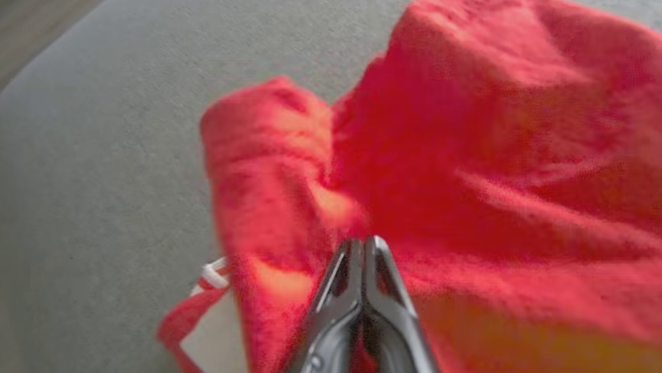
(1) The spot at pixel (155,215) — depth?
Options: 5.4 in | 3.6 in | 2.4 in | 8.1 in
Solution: 8.1 in
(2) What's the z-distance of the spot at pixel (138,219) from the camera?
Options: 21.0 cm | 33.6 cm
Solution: 21.0 cm
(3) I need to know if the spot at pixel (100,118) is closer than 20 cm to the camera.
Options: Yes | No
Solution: No
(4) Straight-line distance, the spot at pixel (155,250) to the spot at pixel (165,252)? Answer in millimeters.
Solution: 7 mm
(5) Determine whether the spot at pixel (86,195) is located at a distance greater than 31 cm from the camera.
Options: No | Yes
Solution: No
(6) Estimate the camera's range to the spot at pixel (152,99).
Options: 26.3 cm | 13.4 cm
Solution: 26.3 cm
